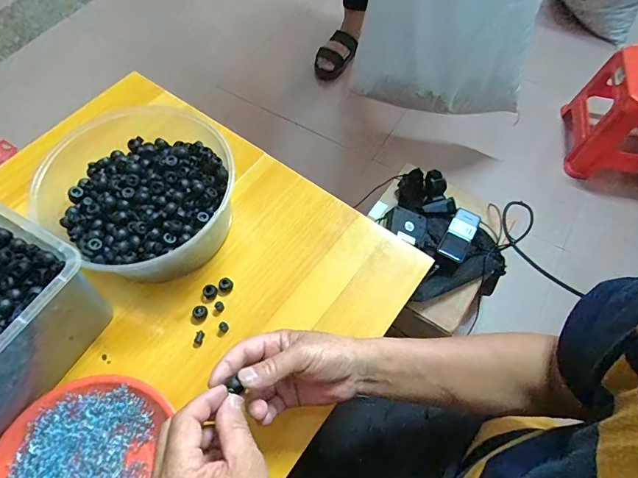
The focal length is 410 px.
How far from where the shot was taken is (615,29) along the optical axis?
1.713 meters

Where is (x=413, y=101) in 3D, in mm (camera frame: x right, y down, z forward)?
(265, -384, 1133)

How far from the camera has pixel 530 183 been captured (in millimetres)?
1299

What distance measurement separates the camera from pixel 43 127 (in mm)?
1700

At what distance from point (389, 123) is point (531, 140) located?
530mm

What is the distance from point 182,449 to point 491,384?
29.3 cm

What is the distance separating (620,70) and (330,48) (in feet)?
3.078

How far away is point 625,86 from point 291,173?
1238mm

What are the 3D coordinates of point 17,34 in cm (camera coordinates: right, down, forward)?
(-112.0, -76.4, 159.7)

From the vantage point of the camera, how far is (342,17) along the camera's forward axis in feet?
4.723

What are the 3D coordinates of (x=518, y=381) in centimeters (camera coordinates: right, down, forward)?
(20.1, 14.3, 40.0)

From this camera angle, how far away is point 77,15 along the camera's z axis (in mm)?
1591

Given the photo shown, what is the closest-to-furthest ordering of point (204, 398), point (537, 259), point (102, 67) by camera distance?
point (204, 398)
point (537, 259)
point (102, 67)

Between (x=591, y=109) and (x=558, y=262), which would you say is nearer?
(x=558, y=262)

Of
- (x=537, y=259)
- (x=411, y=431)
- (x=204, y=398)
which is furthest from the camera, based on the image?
(x=537, y=259)

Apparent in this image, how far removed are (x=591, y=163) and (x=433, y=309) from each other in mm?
878

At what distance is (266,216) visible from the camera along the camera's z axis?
0.576 m

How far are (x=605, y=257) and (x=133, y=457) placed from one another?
1358 millimetres

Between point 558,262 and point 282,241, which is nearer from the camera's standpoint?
point 282,241

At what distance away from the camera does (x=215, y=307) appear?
514 mm

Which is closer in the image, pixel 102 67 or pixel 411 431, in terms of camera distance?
pixel 411 431

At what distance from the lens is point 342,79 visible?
1.496 meters

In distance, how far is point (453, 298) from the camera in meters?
0.790
